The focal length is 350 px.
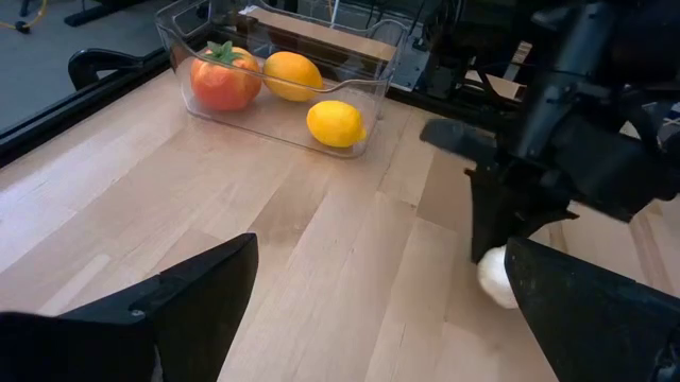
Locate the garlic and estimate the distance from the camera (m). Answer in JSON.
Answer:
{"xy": [494, 278], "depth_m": 0.268}

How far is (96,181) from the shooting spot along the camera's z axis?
0.325 meters

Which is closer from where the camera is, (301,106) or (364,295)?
(364,295)

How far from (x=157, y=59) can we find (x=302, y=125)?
0.226 metres

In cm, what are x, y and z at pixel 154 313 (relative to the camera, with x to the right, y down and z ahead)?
(-3.7, 2.3, 6.6)

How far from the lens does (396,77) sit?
0.499 m

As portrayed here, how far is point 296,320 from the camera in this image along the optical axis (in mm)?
263

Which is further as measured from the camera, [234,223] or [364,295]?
[234,223]

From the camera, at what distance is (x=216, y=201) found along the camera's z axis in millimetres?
330

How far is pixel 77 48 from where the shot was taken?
201.0 centimetres

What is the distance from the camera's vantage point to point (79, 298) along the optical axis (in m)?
0.251

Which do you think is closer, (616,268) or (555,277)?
(555,277)

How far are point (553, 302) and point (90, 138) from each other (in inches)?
17.10

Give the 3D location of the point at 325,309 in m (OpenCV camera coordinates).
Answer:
(-0.014, 0.091, 0.272)

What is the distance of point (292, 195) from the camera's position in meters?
0.348

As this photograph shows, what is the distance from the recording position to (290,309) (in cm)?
26.8

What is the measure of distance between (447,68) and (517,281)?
16.54 inches

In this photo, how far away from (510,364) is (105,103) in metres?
0.493
